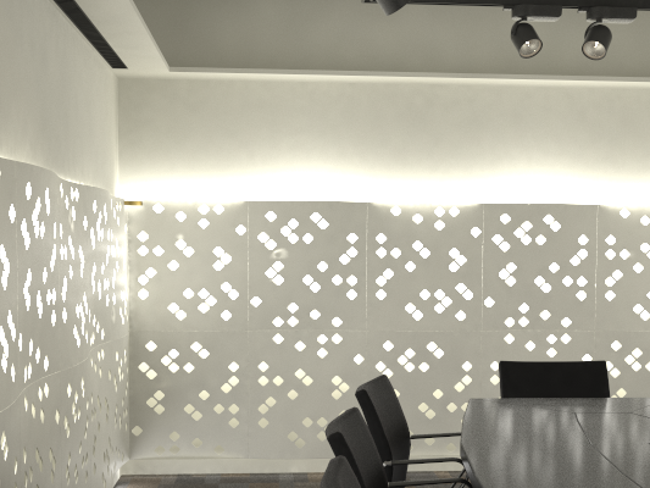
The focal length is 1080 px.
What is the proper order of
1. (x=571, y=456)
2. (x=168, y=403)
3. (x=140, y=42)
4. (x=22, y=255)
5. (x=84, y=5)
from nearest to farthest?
(x=571, y=456)
(x=22, y=255)
(x=84, y=5)
(x=140, y=42)
(x=168, y=403)

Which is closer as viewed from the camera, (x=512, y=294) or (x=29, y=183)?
(x=29, y=183)

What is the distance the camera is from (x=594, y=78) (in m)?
5.45

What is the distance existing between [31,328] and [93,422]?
1162 millimetres

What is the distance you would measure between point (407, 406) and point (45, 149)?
250 cm

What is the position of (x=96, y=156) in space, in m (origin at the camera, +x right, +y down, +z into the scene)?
(-1.01, -0.38, 4.87)

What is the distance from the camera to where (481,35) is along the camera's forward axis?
566 centimetres

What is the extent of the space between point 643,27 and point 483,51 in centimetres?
86

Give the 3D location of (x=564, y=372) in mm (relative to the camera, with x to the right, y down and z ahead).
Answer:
(906, 487, 4043)

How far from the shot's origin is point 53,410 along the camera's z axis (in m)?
3.54

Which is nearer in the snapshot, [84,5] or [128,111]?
[84,5]

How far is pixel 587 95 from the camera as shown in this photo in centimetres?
569

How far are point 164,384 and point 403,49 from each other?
6.89ft

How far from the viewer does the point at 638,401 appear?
3642 mm

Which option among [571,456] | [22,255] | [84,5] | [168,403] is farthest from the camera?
[168,403]

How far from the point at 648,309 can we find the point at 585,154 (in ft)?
2.87

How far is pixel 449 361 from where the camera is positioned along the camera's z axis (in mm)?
5492

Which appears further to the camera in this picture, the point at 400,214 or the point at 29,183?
the point at 400,214

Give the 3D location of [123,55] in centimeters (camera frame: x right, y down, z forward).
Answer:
(-89, -83, 491)

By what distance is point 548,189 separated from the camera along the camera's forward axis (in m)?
5.68

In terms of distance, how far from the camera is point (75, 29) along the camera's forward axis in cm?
435

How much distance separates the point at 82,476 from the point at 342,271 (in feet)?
6.15

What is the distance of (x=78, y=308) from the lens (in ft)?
13.0
